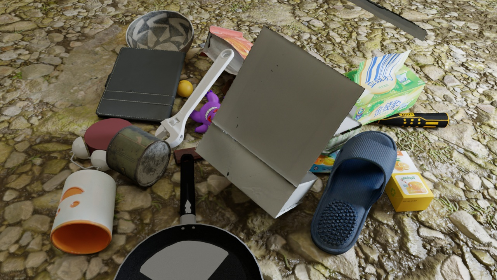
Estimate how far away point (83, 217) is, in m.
0.51
